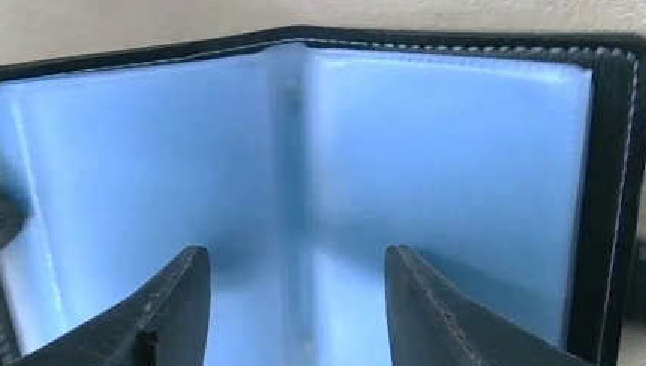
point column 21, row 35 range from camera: 19 cm
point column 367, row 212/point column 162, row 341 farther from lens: Point column 367, row 212
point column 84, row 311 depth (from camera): 15 cm
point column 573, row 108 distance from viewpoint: 13 cm
